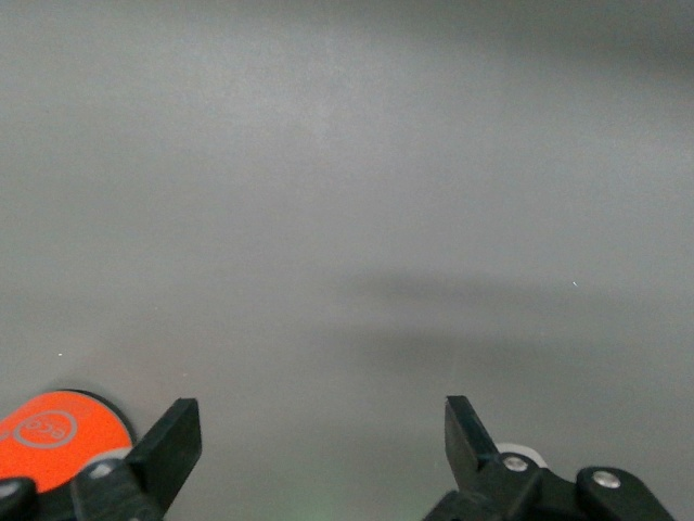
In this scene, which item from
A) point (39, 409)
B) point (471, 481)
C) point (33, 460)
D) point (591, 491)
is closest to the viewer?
point (591, 491)

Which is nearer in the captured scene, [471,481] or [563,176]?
[471,481]

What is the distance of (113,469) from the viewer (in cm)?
10.6

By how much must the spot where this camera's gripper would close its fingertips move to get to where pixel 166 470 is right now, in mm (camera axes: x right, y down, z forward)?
(-44, -1, -40)

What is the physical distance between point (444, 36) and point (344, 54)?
0.119 metres

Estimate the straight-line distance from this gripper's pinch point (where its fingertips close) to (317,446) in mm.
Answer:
500

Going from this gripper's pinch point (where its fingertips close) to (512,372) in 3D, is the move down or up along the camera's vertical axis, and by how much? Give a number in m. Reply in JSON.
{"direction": "down", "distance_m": 0.087}

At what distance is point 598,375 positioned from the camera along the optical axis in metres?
0.574

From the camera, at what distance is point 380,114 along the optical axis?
0.513 meters

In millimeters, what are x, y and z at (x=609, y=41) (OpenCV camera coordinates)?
(301, -259, 483)

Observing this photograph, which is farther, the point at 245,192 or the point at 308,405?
the point at 308,405

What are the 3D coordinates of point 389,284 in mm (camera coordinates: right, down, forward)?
(52, 26, 560)

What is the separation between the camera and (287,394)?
1.975ft

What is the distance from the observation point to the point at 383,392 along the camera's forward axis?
23.39 inches

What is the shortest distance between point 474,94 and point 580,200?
18.8 cm

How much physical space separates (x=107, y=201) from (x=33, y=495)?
1.751 feet

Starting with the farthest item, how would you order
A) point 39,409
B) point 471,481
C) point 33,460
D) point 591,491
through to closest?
1. point 39,409
2. point 33,460
3. point 471,481
4. point 591,491

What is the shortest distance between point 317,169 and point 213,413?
1.255 ft

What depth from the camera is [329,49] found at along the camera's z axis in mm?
499

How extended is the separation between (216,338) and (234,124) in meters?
0.289

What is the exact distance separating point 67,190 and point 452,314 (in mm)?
537

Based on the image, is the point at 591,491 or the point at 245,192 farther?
the point at 245,192

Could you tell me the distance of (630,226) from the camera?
1.736 ft

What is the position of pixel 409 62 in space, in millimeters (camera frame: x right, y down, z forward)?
(70, -241, 498)

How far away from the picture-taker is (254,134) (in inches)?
20.65

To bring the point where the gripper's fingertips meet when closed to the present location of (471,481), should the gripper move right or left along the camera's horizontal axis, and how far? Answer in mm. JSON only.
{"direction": "right", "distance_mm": 43}

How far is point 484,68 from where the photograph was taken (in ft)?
1.628
